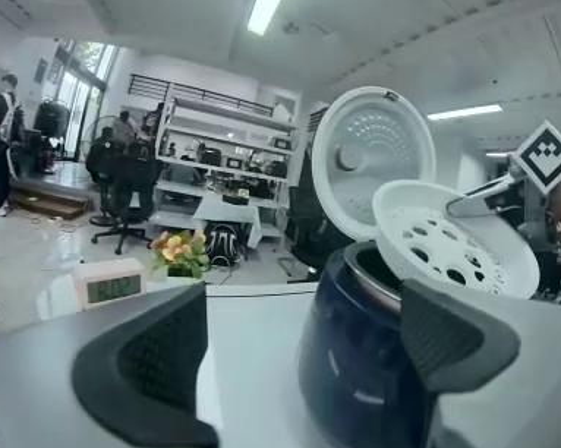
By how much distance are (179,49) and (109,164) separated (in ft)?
7.037

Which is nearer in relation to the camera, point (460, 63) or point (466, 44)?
point (466, 44)

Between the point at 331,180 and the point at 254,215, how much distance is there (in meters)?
2.287

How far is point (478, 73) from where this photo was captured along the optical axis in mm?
1760

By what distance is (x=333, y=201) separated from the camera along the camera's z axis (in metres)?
0.324

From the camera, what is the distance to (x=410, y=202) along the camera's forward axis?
0.955 feet

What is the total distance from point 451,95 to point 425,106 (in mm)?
697

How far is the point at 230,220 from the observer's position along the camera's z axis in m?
2.511

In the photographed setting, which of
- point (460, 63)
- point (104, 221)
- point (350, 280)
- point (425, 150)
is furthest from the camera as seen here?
point (104, 221)

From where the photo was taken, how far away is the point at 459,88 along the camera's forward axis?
89.27 inches

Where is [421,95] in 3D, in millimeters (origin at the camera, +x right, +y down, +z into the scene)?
(2409, -2135, 2893)

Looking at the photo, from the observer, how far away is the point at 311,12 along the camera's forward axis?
5.491ft

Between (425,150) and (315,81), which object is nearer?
(425,150)

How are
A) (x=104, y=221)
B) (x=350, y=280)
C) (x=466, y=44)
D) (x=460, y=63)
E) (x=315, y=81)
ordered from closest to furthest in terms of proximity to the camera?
(x=350, y=280) → (x=466, y=44) → (x=460, y=63) → (x=104, y=221) → (x=315, y=81)

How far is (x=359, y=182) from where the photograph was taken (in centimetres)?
33.9

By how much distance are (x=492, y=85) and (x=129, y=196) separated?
4786 mm

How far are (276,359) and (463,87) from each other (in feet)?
12.860

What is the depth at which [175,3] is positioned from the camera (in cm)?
168.0

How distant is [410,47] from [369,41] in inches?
20.26

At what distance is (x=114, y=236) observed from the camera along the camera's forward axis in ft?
7.872

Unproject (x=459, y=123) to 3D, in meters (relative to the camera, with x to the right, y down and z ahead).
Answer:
(3.857, -2.029, 3.509)

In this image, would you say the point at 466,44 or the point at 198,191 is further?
the point at 198,191

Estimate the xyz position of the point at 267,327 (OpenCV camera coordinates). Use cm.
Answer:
(-2.9, 21.2, 45.0)
